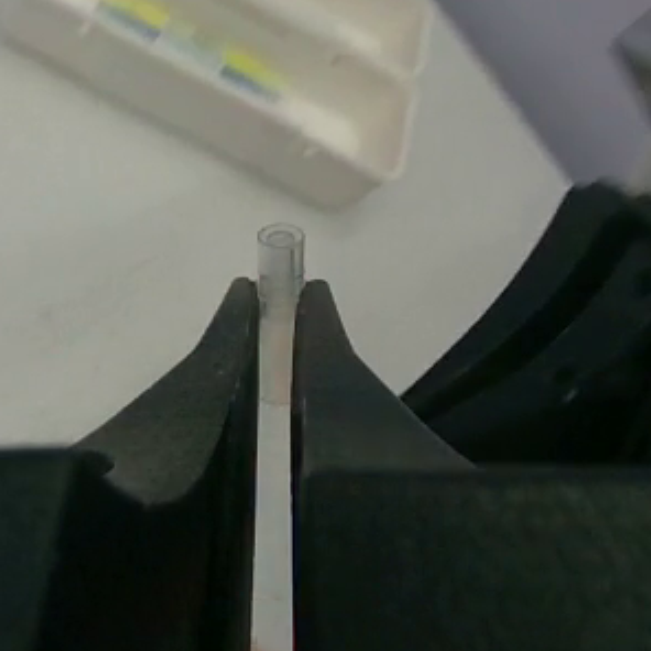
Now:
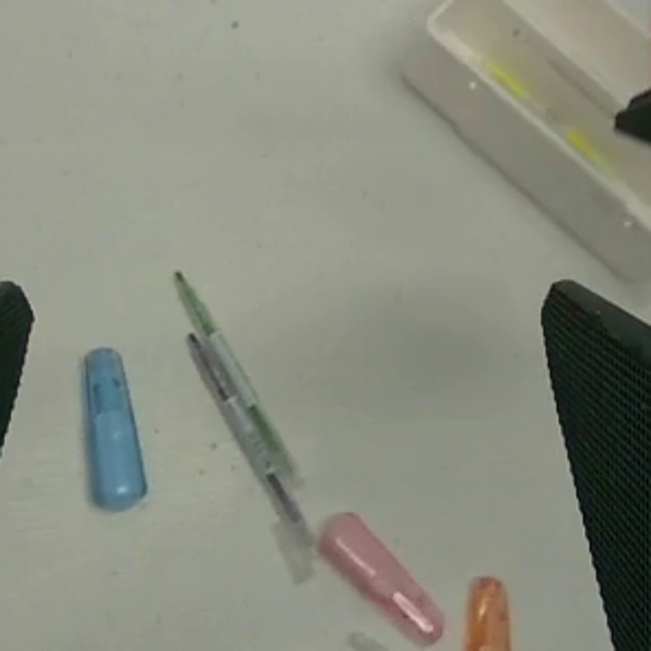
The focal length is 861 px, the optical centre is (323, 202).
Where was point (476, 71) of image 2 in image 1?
[82, 10]
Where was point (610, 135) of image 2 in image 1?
[275, 45]
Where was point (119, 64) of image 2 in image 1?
out of view
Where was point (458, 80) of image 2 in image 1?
[65, 25]
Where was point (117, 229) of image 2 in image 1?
out of view
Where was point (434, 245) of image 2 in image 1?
[84, 240]
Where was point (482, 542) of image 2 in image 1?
hidden
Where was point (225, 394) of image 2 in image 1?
out of view
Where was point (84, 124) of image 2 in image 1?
out of view
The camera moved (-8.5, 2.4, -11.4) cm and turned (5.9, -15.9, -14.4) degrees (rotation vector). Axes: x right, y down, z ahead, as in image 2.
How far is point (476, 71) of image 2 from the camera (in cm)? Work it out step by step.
In image 1: (82, 10)
Lens distortion: small
Without the rotation = (82, 10) rotated by (-5.9, 15.9, 14.4) degrees = (368, 83)
Parallax in x = 368 - 476 = -108 px
Pixels from centre = 368 - 323 = 45 px
Depth = (focal length * move right - pixels from centre * move ahead) / parallax = (861 * (-8.5) - 45 * (-11.4)) / (-108) = (-7318.5 - (-513)) / (-108) = -6805.5 / (-108) = 63.0 cm
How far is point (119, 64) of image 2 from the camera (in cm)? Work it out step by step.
In image 1: out of view, so can't triangulate
Depth by eye ≈ 58.4 cm
